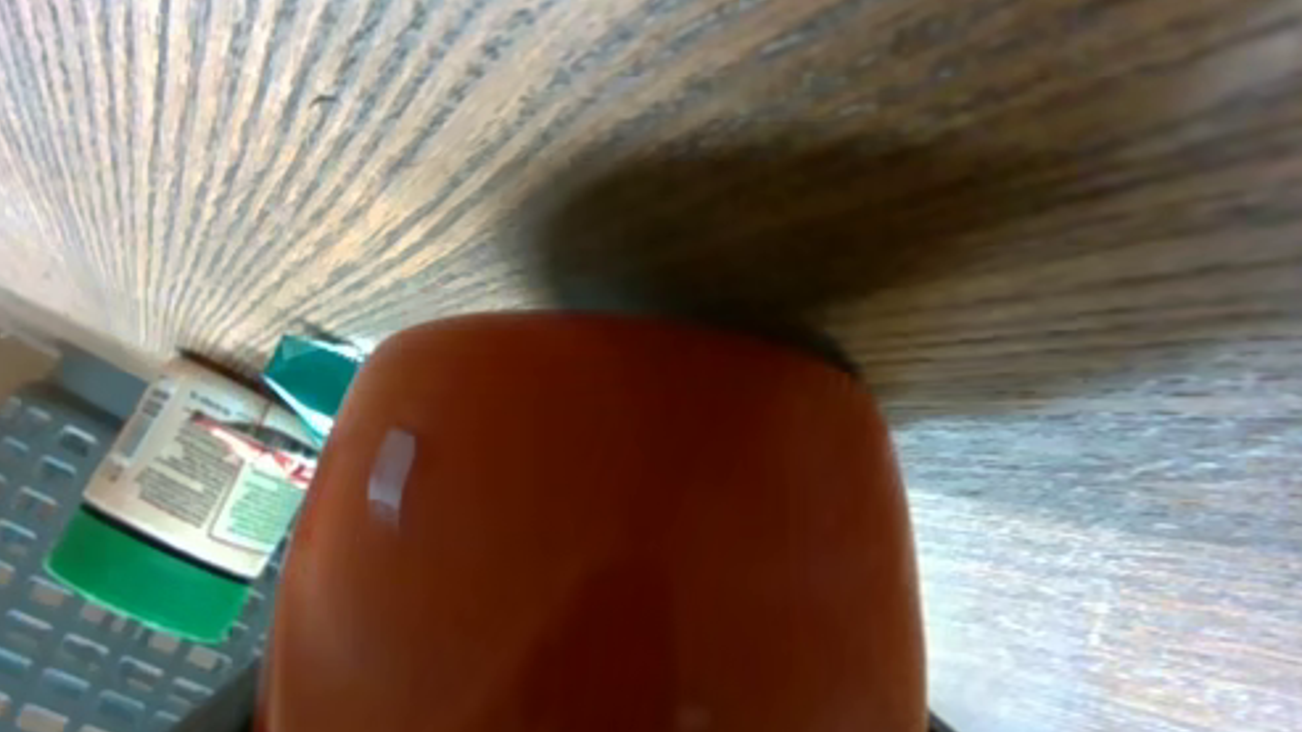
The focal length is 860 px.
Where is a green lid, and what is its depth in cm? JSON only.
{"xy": [186, 598], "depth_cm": 28.1}
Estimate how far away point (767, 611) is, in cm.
6.5
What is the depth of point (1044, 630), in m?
0.134
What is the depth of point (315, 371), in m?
0.173
